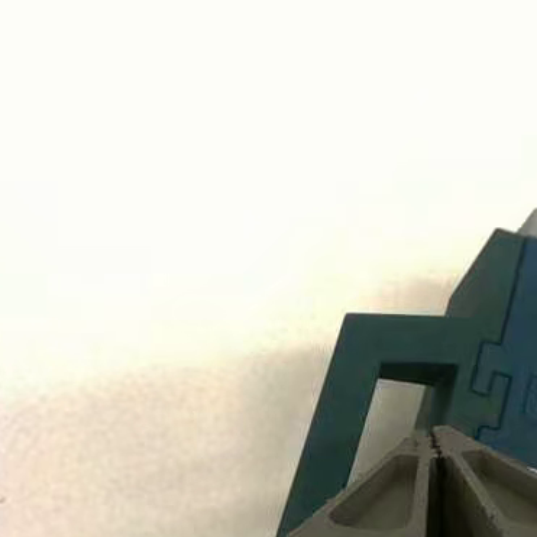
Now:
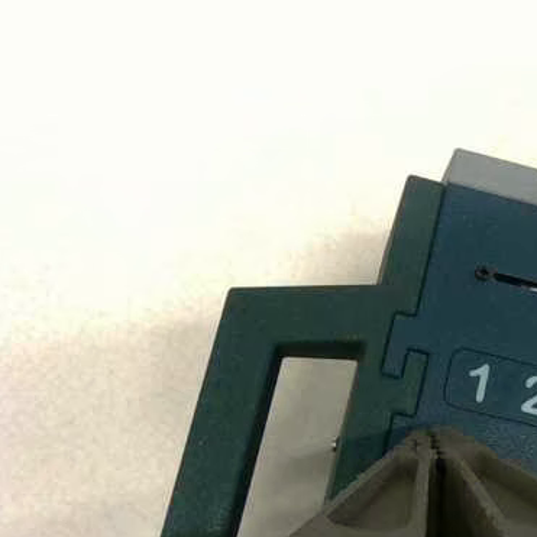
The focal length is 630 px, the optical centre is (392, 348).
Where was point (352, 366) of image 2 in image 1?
[423, 391]
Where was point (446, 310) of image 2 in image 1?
[526, 341]
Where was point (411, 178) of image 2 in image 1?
[497, 231]
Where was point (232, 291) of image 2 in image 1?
[348, 316]
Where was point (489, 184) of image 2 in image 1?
out of view
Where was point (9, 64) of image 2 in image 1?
[130, 119]
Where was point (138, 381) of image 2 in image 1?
[225, 399]
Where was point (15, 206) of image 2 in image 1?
[127, 240]
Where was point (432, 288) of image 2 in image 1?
[514, 322]
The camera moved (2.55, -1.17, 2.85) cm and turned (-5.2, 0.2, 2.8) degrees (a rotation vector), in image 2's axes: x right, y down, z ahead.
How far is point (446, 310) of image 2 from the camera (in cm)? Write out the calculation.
In image 1: (526, 341)
Lens distortion: small
Without the rotation = (526, 341) rotated by (5.2, -0.2, -2.8) degrees = (523, 277)
Disparity in x = 523 − 446 = 77 px
Pixels from centre = 523 − 392 = 131 px
Depth = (focal length × move right − pixels from centre × move ahead) ÷ disparity = (630 × 2.55 − 131 × 2.85) ÷ 77 = (1606.5 − 373.35) ÷ 77 = 1233.15 ÷ 77 = 16.0 cm
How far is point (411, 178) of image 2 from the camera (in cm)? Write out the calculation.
In image 1: (497, 231)
Lens distortion: small
Without the rotation = (497, 231) rotated by (5.2, -0.2, -2.8) degrees = (490, 166)
Disparity in x = 490 − 411 = 79 px
Pixels from centre = 490 − 392 = 98 px
Depth = (focal length × move right − pixels from centre × move ahead) ÷ disparity = (630 × 2.55 − 98 × 2.85) ÷ 79 = (1606.5 − 279.3) ÷ 79 = 1327.2 ÷ 79 = 16.8 cm
